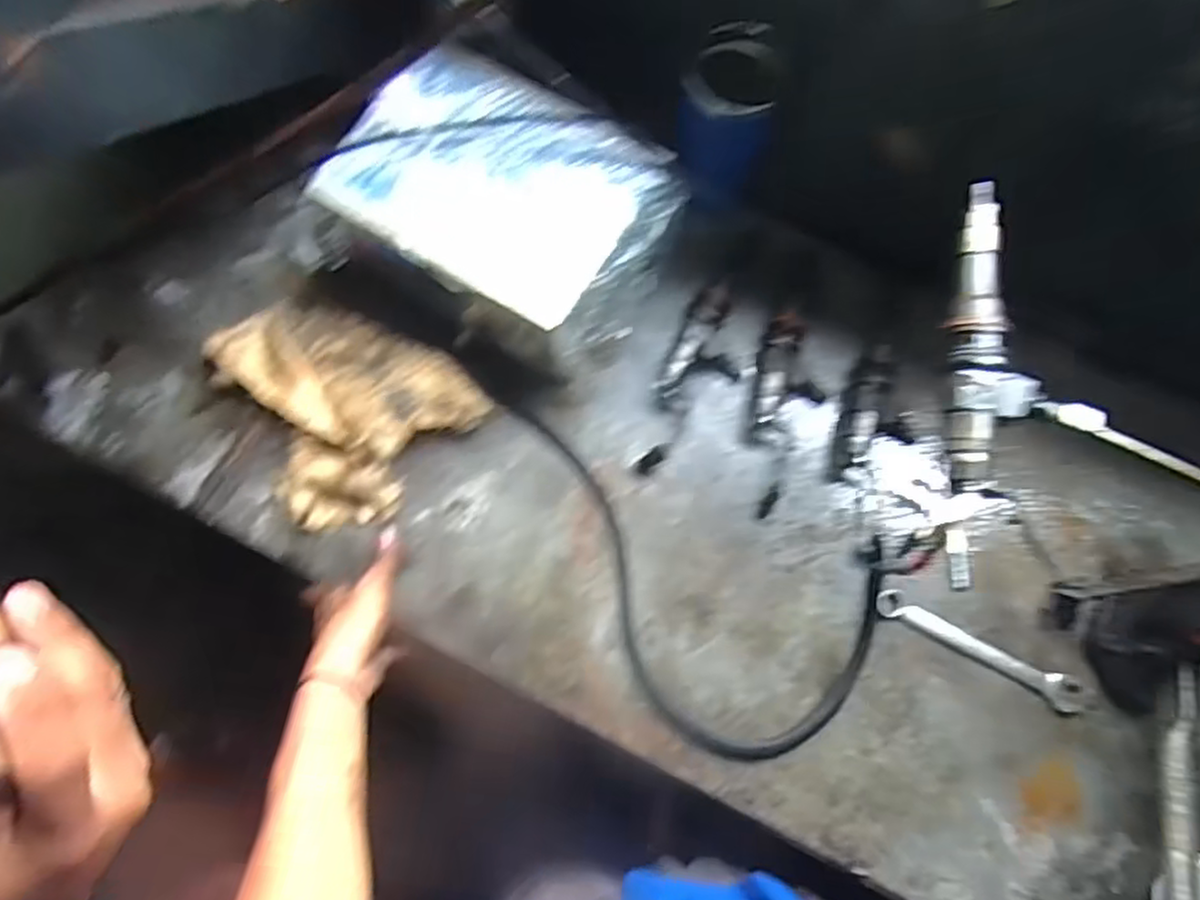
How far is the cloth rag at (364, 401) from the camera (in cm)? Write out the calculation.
Edges: (273, 304), (394, 517)
Real size across the line of sight ~ 22.1 cm
Size in the image = sqrt((394 - 273)**2 + (517 - 304)**2) = 245 px
Focal length ~ 700 px
Depth = focal length * real size / size in the image = 700 * 22.1 / 245 = 63.1 cm
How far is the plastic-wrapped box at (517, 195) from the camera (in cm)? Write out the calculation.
Edges: (356, 124), (654, 278)
Real size across the line of sight ~ 30.5 cm
Size in the image = sqrt((654 - 356)**2 + (278 - 124)**2) = 335 px
Depth = focal length * real size / size in the image = 700 * 30.5 / 335 = 63.7 cm
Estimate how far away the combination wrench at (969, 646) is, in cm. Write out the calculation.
Edges: (878, 601), (1086, 706)
Real size across the line of sight ~ 19.5 cm
Size in the image = sqrt((1086 - 878)**2 + (706 - 601)**2) = 233 px
Depth = focal length * real size / size in the image = 700 * 19.5 / 233 = 58.6 cm
